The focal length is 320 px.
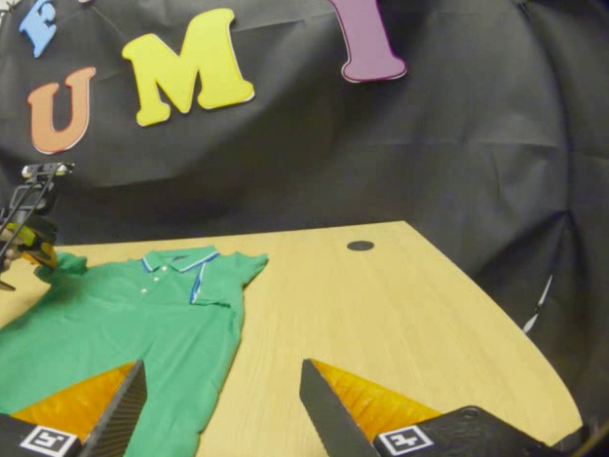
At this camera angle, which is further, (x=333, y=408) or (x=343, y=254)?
(x=343, y=254)

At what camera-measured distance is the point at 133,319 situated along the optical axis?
388mm

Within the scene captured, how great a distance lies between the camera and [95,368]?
0.890 feet

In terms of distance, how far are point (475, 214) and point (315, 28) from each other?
22.95 inches

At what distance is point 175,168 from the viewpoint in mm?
735

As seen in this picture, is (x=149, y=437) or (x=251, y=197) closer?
(x=149, y=437)

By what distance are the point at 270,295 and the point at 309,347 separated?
0.472ft

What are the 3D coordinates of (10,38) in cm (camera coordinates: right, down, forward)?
(-113.0, -95.9, 59.0)

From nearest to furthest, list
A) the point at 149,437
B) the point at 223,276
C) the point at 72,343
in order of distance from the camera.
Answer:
1. the point at 149,437
2. the point at 72,343
3. the point at 223,276

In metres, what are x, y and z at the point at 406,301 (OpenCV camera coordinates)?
(0.147, 0.111, 0.405)

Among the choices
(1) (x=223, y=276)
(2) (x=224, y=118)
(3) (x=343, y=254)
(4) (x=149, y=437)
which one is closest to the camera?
(4) (x=149, y=437)

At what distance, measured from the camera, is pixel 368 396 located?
4.30 inches

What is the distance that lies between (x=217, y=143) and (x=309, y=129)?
0.224 meters

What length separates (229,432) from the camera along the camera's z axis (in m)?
0.210

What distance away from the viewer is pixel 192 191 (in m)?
0.765

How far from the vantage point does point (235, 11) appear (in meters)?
0.581

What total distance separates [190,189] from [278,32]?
51.1 centimetres

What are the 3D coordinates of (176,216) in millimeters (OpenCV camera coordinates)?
(-346, -37, 799)

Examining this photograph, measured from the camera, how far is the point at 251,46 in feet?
2.013

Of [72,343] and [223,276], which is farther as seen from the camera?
[223,276]

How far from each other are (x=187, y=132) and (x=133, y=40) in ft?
1.246

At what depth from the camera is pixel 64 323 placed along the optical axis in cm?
35.9

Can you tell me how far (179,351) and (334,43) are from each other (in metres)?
0.725
